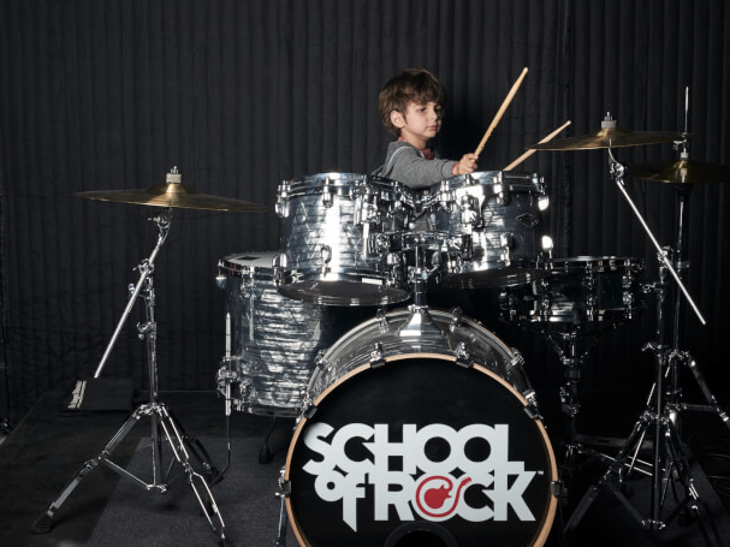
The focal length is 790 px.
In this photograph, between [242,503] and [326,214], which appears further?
[242,503]

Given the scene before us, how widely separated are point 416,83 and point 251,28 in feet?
3.68

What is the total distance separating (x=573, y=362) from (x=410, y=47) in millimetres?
1835

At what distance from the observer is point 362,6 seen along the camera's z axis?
3.91 m

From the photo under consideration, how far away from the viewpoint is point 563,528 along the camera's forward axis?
259 centimetres

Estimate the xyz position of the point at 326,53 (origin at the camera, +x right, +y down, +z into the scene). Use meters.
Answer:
(-0.19, -1.09, 3.94)

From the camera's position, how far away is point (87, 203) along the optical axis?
4.01 metres

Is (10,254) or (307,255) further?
(10,254)

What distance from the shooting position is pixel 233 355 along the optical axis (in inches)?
125

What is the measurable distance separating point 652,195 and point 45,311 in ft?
10.4

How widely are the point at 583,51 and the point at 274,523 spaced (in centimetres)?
272

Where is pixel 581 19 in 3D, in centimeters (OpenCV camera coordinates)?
(107, -126, 395)

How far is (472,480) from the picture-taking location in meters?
2.26

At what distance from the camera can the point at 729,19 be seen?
13.0ft

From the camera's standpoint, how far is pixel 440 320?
2549 millimetres

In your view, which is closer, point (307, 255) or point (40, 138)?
point (307, 255)

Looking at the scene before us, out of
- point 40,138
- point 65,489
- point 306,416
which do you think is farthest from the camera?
point 40,138

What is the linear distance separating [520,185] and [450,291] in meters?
0.88

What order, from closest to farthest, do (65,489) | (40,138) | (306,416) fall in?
1. (306,416)
2. (65,489)
3. (40,138)

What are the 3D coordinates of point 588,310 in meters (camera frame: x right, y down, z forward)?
(0.80, 0.13, 2.86)

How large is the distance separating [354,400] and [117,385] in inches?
81.4

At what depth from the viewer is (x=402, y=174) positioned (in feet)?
9.88

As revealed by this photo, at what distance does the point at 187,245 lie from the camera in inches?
159
